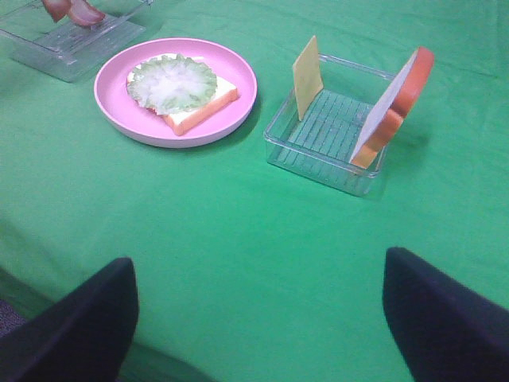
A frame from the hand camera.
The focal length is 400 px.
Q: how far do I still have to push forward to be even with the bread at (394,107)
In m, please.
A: 0.289 meters
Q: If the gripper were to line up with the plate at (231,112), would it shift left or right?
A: Left
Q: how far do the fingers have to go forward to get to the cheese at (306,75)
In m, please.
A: 0.426 meters
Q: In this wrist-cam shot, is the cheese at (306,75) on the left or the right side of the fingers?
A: Right
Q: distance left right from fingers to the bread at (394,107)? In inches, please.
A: 5.7 inches to the right
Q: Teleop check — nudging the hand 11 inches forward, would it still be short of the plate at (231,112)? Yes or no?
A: Yes
